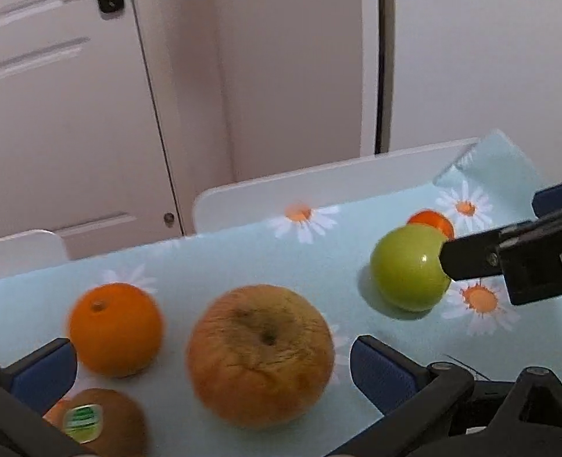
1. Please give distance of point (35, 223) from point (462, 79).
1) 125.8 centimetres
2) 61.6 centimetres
1
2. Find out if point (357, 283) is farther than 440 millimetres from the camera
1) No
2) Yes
1
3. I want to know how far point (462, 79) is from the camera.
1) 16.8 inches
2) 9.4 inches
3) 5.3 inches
1
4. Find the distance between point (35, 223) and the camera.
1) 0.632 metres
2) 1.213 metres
2
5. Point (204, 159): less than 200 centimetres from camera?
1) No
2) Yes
2
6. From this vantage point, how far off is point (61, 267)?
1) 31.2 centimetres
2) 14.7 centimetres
1
